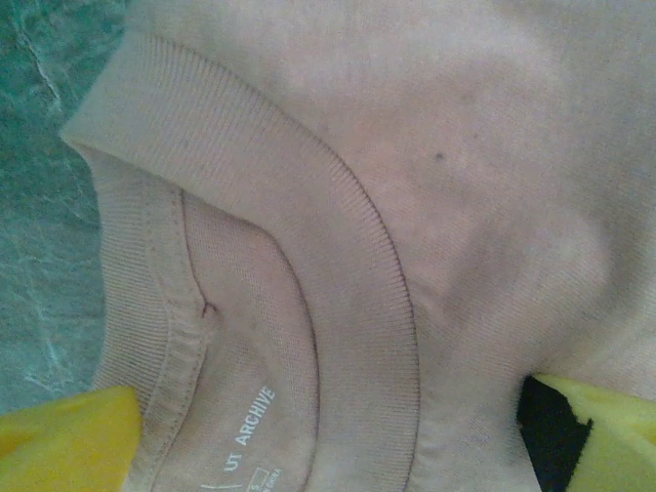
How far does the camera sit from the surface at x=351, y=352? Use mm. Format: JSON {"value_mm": 99}
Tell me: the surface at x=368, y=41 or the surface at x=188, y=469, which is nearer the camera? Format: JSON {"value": "surface at x=368, y=41"}
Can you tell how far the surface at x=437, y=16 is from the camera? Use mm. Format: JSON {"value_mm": 81}
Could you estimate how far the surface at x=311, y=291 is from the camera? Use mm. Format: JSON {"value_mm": 97}
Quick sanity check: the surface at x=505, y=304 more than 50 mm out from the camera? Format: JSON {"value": true}
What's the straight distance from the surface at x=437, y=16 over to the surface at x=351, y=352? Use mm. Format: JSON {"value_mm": 76}
